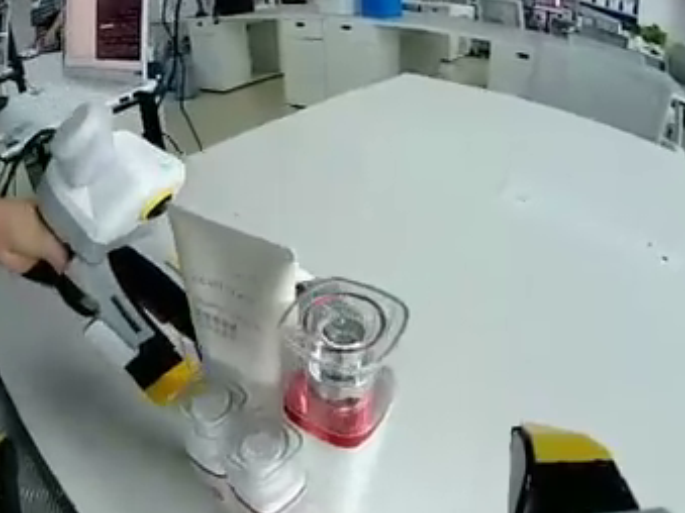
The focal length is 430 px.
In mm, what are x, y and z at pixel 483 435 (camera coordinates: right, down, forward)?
(105, 125, 274)

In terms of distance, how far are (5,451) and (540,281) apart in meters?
0.444

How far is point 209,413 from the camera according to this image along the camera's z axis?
155 mm

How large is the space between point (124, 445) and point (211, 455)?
14.3 cm

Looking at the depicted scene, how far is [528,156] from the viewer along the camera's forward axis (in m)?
0.669

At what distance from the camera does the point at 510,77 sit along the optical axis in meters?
1.998

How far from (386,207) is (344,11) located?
2609mm

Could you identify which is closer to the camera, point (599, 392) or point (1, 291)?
point (599, 392)

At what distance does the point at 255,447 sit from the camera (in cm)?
14.5

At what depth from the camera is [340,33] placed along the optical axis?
8.315 feet

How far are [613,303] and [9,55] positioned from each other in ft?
5.417

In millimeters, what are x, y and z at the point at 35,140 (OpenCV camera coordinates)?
(-387, -151, 427)

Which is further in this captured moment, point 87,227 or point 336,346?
point 87,227

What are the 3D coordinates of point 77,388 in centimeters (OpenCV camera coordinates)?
(-20.9, 11.1, 28.5)

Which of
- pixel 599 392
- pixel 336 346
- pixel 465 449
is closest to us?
pixel 336 346

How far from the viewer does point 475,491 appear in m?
0.239

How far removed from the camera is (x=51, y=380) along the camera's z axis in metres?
0.286

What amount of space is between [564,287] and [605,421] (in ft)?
0.527

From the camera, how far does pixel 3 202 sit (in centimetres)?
20.6

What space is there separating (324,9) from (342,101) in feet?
7.511

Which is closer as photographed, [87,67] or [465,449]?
[465,449]

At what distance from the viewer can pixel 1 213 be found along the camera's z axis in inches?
8.01

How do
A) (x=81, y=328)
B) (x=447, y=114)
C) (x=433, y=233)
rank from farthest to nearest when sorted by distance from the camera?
1. (x=447, y=114)
2. (x=433, y=233)
3. (x=81, y=328)
